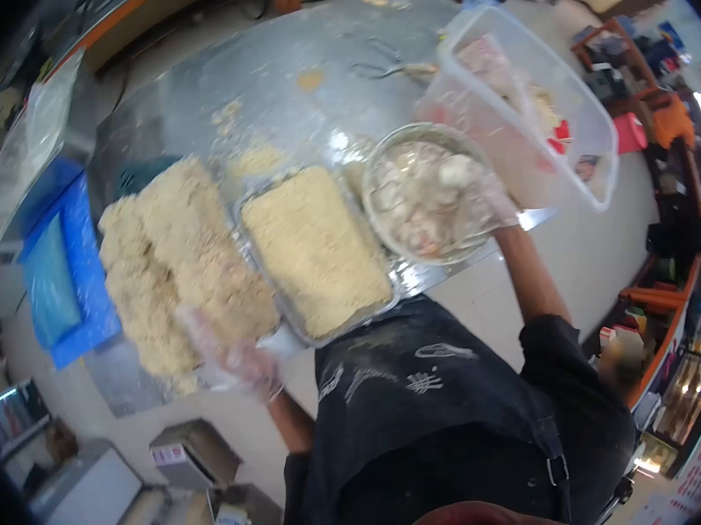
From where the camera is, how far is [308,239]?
48.5 centimetres

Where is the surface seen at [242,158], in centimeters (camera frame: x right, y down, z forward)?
(-22.3, -21.2, 49.2)

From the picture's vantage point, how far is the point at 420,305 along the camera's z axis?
468mm

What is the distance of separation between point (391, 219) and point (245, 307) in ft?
0.939

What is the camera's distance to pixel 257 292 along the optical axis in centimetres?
43.3

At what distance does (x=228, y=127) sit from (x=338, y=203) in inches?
11.96

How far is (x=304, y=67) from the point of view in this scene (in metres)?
0.500

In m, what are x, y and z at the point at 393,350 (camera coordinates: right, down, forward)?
(0.053, 0.110, 0.324)

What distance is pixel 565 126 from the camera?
413 millimetres

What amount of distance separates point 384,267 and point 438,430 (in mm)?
330

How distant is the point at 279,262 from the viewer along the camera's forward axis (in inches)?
18.96

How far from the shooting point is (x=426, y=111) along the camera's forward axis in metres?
0.466

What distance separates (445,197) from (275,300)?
0.324m

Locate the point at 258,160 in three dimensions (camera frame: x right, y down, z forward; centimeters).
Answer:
(-18.8, -20.7, 50.0)

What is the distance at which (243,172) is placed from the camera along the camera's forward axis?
494mm

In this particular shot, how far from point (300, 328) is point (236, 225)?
0.221m

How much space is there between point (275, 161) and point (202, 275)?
272 millimetres

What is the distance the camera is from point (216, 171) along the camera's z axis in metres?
0.490
